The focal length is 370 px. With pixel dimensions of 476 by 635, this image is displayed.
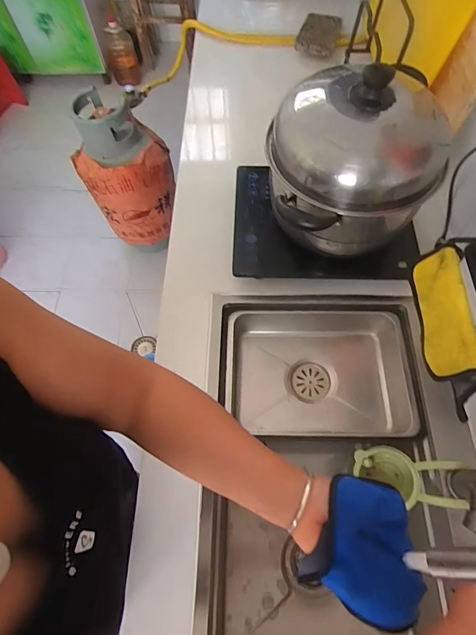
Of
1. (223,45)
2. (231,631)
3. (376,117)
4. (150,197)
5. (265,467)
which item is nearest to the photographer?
(265,467)

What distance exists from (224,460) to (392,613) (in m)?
0.236

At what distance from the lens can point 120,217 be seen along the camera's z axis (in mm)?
1456

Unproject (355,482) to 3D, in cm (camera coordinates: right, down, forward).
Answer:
(13.4, 18.7, 42.0)

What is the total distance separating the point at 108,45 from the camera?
6.435 ft

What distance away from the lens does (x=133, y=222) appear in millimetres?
1469

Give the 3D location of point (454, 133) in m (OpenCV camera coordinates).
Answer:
(0.438, -0.371, 0.721)

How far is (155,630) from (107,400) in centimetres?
37.3

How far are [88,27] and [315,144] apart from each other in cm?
199.0

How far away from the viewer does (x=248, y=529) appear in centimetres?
72.8

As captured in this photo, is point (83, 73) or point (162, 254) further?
point (83, 73)

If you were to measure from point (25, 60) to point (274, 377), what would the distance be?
241.5cm

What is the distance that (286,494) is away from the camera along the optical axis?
411mm

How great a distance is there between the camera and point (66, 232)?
1.786 m

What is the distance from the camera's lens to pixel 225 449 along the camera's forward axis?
16.41 inches

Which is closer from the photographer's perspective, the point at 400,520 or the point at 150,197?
the point at 400,520

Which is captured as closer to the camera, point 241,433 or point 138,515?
point 241,433

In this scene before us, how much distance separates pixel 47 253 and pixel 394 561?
1855 millimetres

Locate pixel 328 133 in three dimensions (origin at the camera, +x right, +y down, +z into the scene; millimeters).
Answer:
(135, -274, 537)

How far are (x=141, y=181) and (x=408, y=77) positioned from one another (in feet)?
3.057

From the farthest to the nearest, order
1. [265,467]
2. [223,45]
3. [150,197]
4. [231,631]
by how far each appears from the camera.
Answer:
1. [223,45]
2. [150,197]
3. [231,631]
4. [265,467]

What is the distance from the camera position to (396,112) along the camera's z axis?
512 millimetres

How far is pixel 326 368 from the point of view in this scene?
75.7cm
